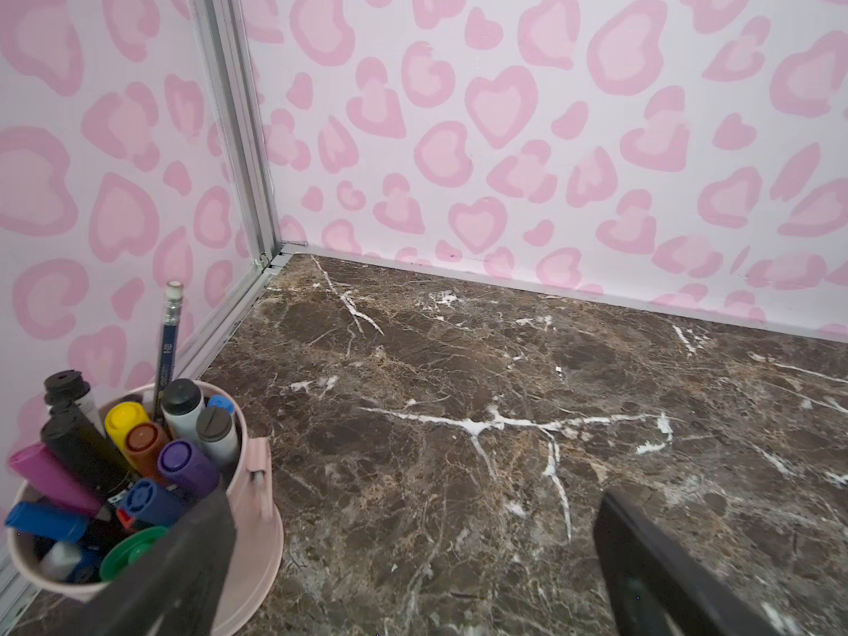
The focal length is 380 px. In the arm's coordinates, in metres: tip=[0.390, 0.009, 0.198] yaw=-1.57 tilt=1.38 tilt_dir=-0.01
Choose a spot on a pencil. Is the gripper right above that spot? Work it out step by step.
Pencil: at (168, 340)
Where the gripper would land: below the picture
Offset right in the picture ≈ -0.110 m
Offset up in the picture ≈ 0.088 m
Picture right, in the arm's axes = (cos(yaw), sin(yaw)) = (cos(-1.57), sin(-1.57)) = (0.001, -1.000)
Picture up, in the arm's axes = (-sin(yaw), cos(yaw)) = (1.000, 0.001)
Move = offset right × picture right + offset up × picture up = -0.110 × (0.001, -1.000) + 0.088 × (1.000, 0.001) = (0.088, 0.110) m
New position = tip + move = (0.390, 0.009) + (0.088, 0.110) = (0.478, 0.119) m
Distance to move = √(0.088² + 0.110²) = 0.141 m
Lined up (within 0.02 m)? 0.141 ≥ 0.02, so no
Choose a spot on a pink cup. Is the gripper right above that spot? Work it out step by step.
Pink cup: at (248, 522)
Where the gripper would land: below the picture
Offset right in the picture ≈ -0.075 m
Offset up in the picture ≈ 0.046 m
Picture right, in the arm's axes = (cos(yaw), sin(yaw)) = (cos(-1.57), sin(-1.57)) = (0.001, -1.000)
Picture up, in the arm's axes = (-sin(yaw), cos(yaw)) = (1.000, 0.001)
Move = offset right × picture right + offset up × picture up = -0.075 × (0.001, -1.000) + 0.046 × (1.000, 0.001) = (0.046, 0.075) m
New position = tip + move = (0.390, 0.009) + (0.046, 0.075) = (0.436, 0.084) m
Distance to move = √(0.046² + 0.075²) = 0.088 m
Lined up (within 0.02 m)? 0.088 ≥ 0.02, so no
